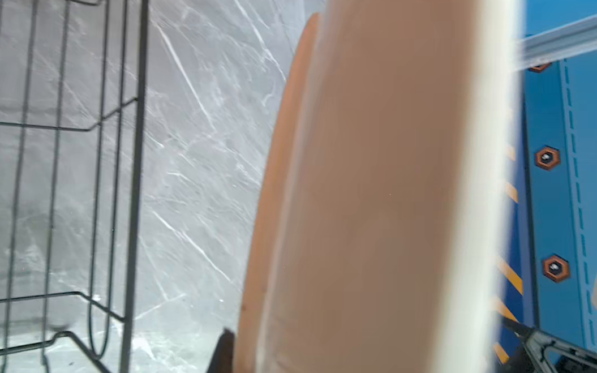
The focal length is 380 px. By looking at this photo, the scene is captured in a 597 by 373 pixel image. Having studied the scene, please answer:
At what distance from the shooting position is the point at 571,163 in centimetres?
78.4

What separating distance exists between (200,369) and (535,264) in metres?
0.67

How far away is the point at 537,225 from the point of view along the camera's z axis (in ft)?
2.66

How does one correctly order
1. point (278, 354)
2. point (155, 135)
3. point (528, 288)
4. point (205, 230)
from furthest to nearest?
point (528, 288), point (205, 230), point (155, 135), point (278, 354)

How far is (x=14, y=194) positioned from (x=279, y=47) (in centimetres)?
35.6

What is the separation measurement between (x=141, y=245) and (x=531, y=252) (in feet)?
2.44

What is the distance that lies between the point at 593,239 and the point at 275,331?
0.85 meters

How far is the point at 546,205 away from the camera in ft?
2.64

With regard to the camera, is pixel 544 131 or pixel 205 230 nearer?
pixel 205 230

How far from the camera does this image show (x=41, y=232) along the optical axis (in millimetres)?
325

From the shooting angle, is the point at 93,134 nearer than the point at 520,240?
Yes

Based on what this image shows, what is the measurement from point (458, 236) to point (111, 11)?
42.3 centimetres

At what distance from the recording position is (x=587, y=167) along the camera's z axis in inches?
30.16

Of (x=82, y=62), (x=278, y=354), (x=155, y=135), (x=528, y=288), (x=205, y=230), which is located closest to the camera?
(x=278, y=354)

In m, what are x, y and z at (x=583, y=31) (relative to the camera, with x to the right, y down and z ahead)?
(0.542, -0.284, 0.769)

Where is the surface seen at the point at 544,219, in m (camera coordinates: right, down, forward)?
(0.466, 0.052, 0.805)

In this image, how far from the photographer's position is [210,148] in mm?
441

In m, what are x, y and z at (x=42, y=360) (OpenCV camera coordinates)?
(-0.223, 0.139, 0.326)

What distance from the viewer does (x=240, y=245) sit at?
1.514ft

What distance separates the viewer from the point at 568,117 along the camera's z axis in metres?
0.80

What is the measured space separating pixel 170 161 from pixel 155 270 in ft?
0.35

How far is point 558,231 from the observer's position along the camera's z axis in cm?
78.6

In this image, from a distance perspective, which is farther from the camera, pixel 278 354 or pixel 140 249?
pixel 140 249
